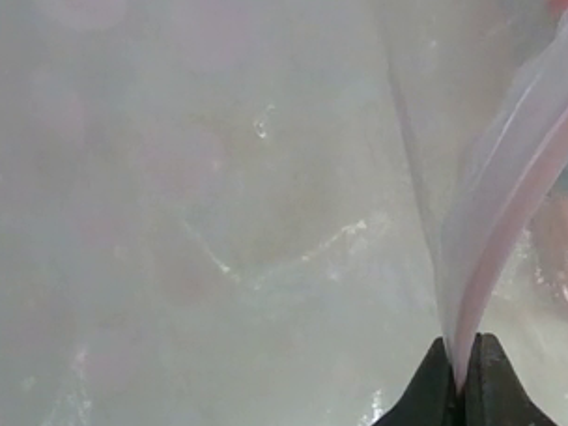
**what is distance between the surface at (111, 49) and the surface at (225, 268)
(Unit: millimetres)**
97 mm.

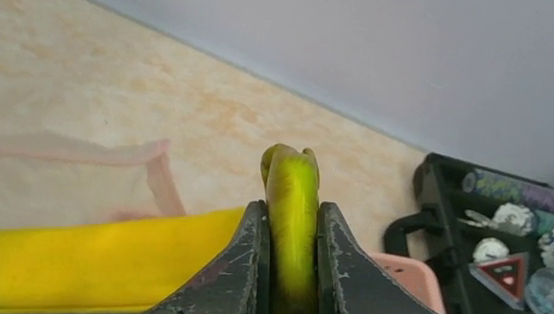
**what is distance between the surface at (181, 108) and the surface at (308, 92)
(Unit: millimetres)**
197 mm.

